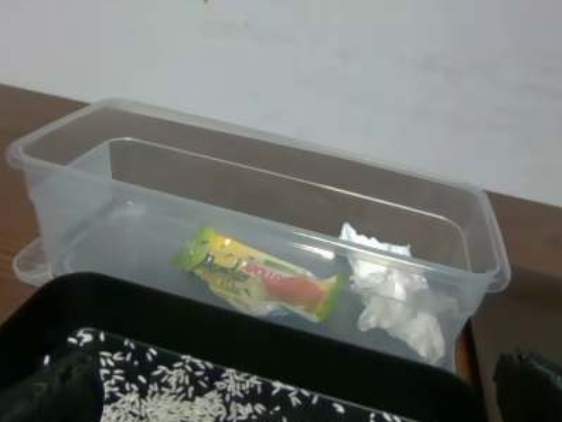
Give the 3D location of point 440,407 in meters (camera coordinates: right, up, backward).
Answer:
(0.097, -0.119, -0.274)

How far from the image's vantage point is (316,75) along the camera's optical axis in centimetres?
57.2

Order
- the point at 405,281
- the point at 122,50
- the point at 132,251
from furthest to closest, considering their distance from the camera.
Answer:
the point at 122,50 → the point at 132,251 → the point at 405,281

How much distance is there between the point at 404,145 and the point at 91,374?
552mm

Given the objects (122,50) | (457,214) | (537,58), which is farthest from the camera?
(122,50)

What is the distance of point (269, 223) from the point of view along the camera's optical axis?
0.263 m

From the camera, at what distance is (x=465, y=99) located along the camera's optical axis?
553 millimetres

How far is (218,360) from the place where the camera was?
0.297m

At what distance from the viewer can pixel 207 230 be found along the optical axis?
0.272 meters

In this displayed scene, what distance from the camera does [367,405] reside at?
0.286 metres

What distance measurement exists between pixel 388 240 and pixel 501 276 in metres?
0.140

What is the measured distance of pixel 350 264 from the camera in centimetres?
26.2

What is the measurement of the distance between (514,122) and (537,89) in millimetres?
44

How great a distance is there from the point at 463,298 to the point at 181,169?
0.854 ft

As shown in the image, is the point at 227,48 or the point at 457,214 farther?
the point at 227,48

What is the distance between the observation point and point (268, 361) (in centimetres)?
29.3

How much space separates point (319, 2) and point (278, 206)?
0.274 metres

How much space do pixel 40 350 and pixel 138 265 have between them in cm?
7.4

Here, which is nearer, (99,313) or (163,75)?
(99,313)

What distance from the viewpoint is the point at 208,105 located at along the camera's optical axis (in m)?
0.617

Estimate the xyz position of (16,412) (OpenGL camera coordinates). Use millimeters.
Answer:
(-39, -30, -69)

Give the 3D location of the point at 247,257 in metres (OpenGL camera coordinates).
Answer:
(-0.020, -0.028, -0.277)

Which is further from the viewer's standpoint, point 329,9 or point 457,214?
point 329,9
